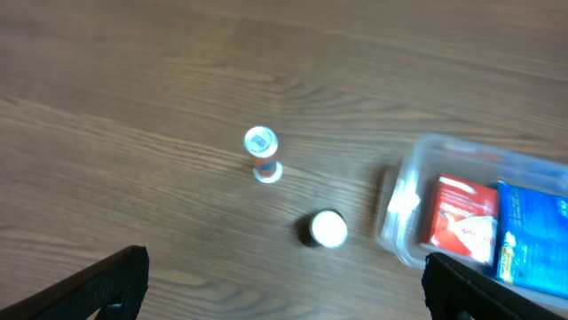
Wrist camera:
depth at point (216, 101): 40 centimeters
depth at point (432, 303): 9 centimeters
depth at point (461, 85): 41 centimeters
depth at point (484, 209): 34 centimeters
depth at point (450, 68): 42 centimeters
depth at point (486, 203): 34 centimeters
